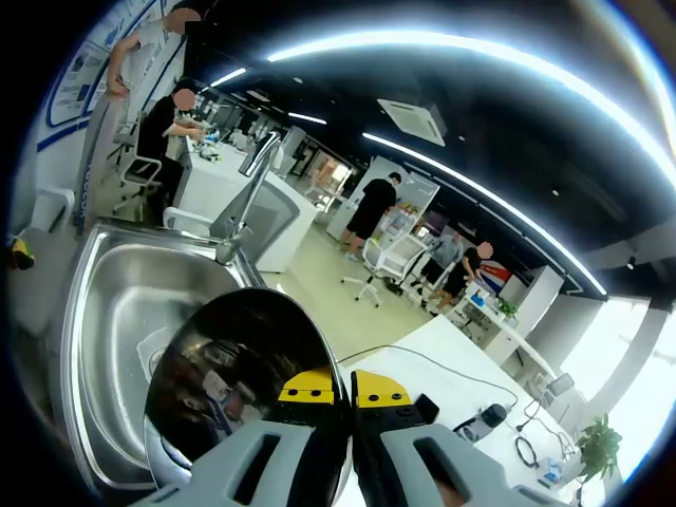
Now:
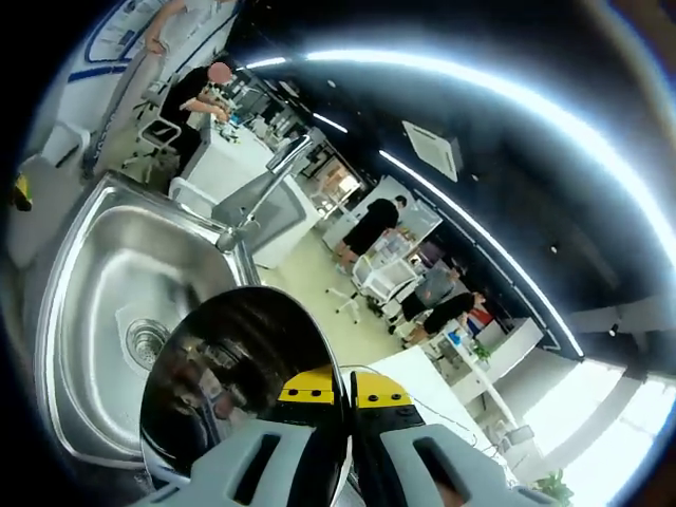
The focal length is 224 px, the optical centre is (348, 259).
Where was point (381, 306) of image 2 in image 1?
[399, 284]
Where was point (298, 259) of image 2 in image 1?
[306, 257]
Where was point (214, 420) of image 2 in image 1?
[228, 423]
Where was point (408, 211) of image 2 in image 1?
[404, 186]
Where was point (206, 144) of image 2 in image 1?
[189, 169]
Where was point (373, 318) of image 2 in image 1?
[394, 298]
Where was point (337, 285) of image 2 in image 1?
[351, 273]
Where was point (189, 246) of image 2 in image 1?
[191, 267]
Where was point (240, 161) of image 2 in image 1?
[226, 176]
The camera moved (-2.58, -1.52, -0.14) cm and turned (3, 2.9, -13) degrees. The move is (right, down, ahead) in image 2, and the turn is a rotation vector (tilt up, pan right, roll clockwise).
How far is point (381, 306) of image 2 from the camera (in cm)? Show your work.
In image 1: (399, 284)
Lens distortion: small
Without the rotation = (399, 284) rotated by (-3, -2.9, 13) degrees = (379, 305)
Shift in x = 379 - 381 = -2 px, too small to triangulate
Depth ≈ 397.1 cm
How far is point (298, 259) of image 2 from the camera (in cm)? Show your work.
In image 1: (306, 257)
Lens distortion: small
Without the rotation = (306, 257) rotated by (-3, -2.9, 13) degrees = (294, 258)
Shift in x = 294 - 298 = -4 px, too small to triangulate
Depth ≈ 292.0 cm
